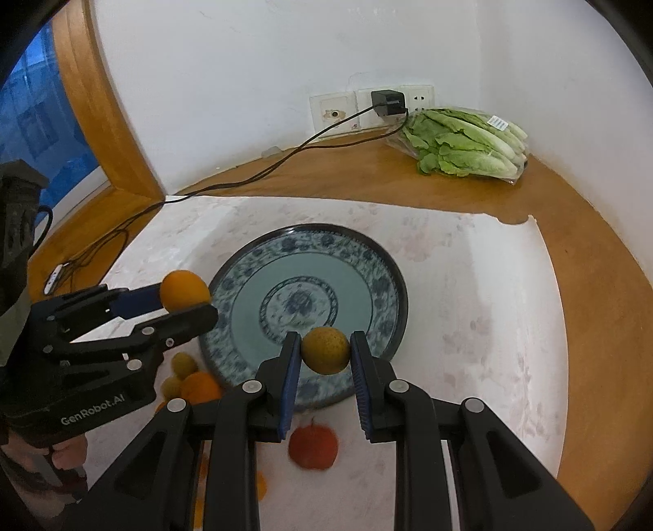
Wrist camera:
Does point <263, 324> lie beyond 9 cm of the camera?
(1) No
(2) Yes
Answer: 2
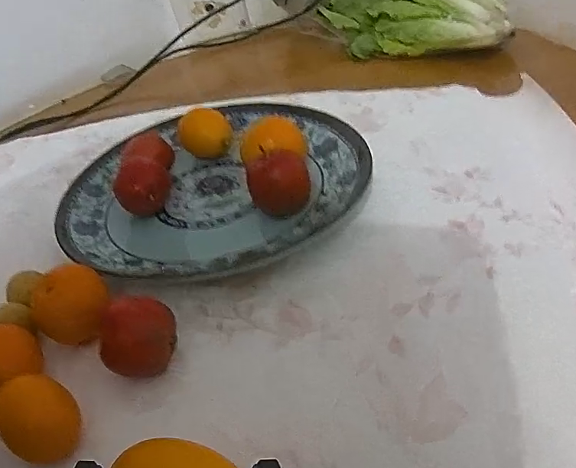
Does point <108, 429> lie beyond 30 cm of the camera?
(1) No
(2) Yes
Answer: 1
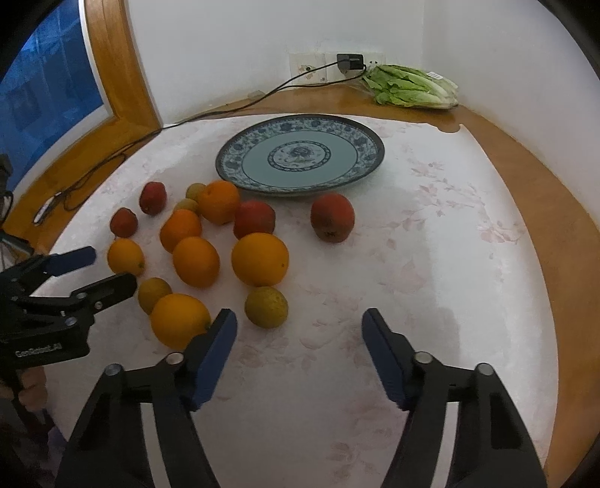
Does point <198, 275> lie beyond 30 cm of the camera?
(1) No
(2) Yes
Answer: 1
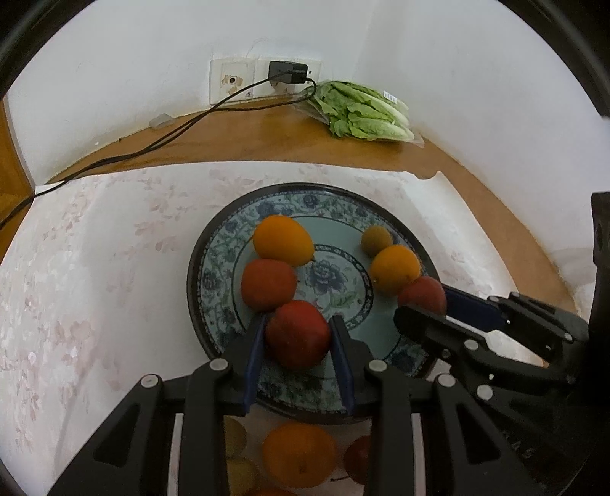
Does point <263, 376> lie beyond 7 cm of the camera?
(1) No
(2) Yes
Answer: 2
